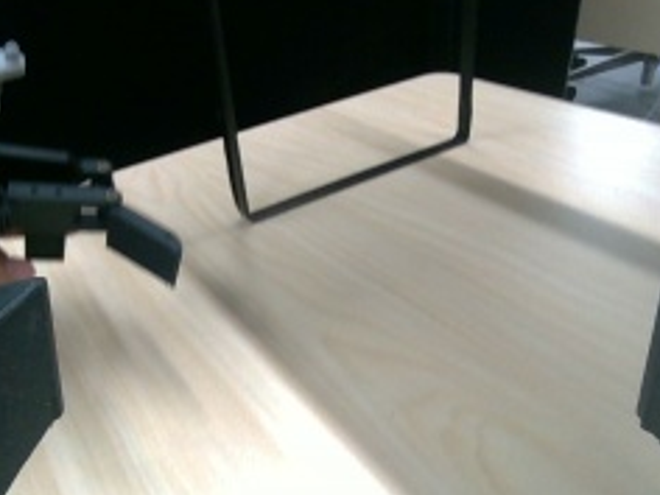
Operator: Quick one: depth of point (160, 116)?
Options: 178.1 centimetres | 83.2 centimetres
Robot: 83.2 centimetres
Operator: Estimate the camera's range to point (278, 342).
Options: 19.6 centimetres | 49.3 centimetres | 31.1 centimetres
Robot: 31.1 centimetres
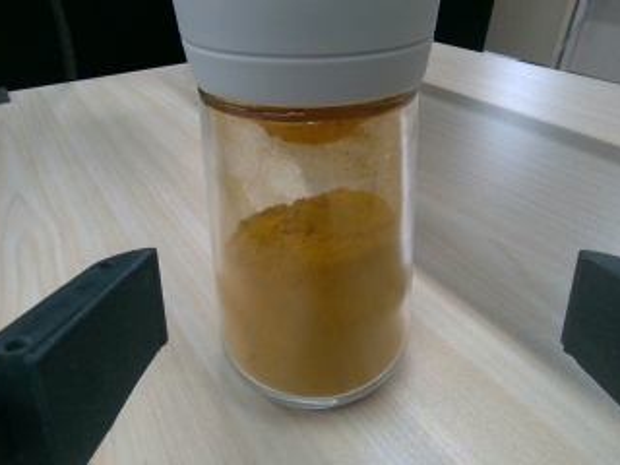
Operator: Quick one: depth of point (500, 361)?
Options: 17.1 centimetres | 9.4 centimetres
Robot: 17.1 centimetres
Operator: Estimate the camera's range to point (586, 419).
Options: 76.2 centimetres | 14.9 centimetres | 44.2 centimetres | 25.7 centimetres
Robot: 14.9 centimetres
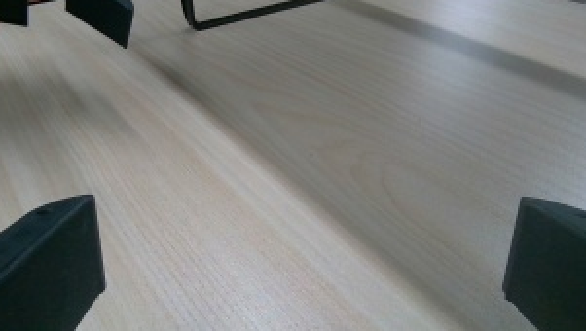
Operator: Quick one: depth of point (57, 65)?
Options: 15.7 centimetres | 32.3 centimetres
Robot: 32.3 centimetres
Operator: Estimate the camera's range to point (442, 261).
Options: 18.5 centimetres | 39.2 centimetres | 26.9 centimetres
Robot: 18.5 centimetres
